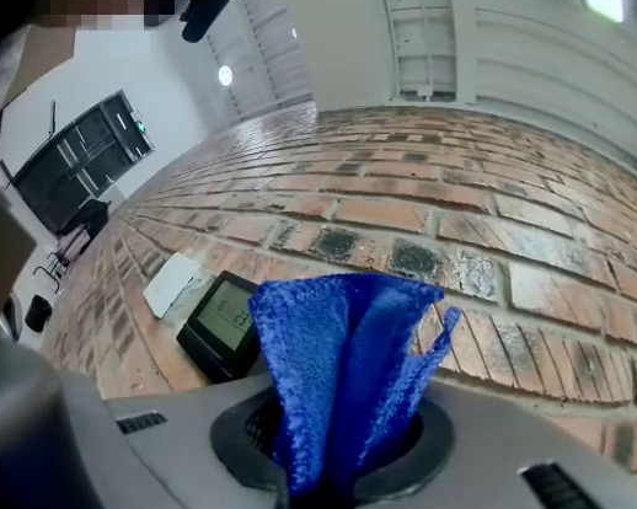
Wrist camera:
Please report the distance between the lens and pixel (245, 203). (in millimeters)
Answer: 335 mm.
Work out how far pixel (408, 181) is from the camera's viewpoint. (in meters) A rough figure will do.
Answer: 0.24 m.
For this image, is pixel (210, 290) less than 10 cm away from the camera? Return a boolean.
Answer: False
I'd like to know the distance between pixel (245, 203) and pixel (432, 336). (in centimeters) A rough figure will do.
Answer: 35 cm.
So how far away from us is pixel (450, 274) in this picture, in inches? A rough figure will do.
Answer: 5 in.
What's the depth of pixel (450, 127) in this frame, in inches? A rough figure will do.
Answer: 15 in.
